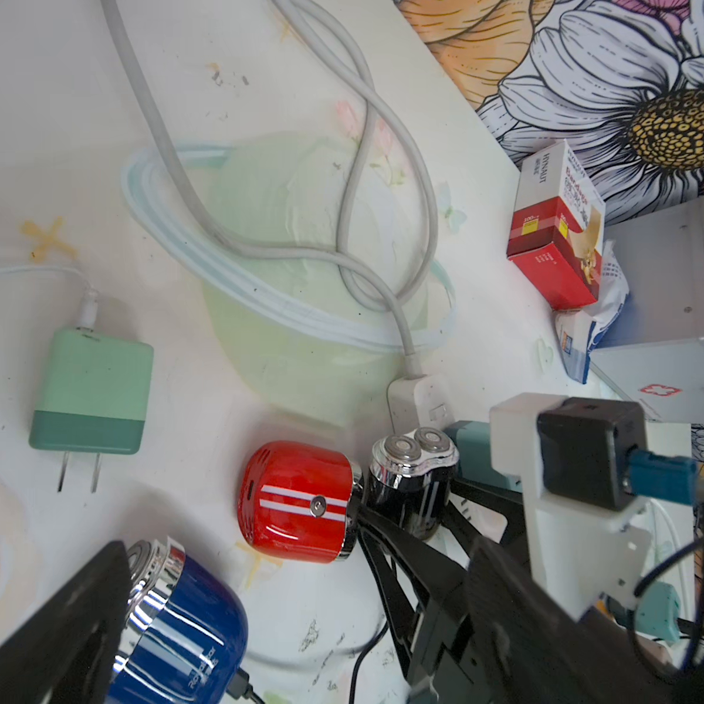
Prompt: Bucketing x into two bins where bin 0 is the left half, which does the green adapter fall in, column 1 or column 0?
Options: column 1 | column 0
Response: column 0

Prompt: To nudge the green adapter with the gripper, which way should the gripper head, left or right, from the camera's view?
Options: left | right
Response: left

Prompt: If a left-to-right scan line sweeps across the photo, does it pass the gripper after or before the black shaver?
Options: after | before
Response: before

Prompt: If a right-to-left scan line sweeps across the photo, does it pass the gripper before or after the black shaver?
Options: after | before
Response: after

